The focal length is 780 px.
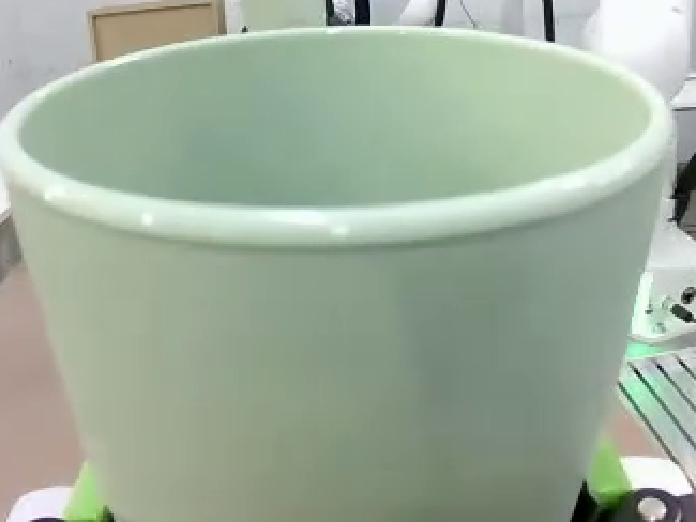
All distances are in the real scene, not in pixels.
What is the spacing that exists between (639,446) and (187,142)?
47.9 cm

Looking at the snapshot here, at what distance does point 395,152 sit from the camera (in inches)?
4.86

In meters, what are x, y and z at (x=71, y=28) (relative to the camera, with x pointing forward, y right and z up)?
(3.443, -1.325, 1.103)

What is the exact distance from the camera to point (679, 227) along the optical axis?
1001mm

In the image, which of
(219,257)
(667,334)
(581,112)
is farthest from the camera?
(667,334)

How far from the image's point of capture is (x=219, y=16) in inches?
89.19

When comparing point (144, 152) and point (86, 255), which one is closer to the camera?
point (86, 255)

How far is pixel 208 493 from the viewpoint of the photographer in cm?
7.5

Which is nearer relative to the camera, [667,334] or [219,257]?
[219,257]

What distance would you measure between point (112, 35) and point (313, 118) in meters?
2.354

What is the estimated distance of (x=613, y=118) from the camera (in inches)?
3.67

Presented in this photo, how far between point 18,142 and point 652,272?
917 millimetres

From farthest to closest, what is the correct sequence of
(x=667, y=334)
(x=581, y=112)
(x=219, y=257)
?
(x=667, y=334) > (x=581, y=112) > (x=219, y=257)

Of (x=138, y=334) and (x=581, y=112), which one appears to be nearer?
(x=138, y=334)

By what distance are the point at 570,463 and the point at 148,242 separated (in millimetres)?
54

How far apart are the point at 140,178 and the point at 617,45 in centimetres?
73.9

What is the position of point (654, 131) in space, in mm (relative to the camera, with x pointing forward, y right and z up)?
(74, 31, 13)

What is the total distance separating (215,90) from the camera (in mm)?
116

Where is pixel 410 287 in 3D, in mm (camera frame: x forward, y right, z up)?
(61, 5, -2)

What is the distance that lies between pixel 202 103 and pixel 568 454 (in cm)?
7.3

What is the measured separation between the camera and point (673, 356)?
87.7 cm

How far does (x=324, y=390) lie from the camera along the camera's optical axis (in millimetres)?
66

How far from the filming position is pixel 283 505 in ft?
0.242
